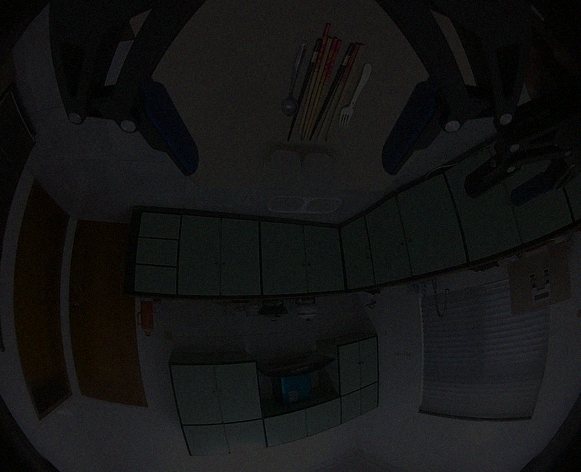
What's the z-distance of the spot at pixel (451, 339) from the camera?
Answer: 5.0 feet.
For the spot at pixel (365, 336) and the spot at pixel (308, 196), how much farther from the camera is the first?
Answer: 6.5 feet.
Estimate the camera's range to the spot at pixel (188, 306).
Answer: 6.7 feet.
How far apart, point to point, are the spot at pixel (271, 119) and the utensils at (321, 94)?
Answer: 0.4 feet.
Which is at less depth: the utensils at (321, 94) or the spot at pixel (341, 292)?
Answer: The utensils at (321, 94).
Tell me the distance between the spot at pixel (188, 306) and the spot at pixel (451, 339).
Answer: 8.7 feet.
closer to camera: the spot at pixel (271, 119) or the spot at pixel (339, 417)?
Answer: The spot at pixel (271, 119).
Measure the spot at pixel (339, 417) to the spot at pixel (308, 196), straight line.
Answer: 8.6 feet.
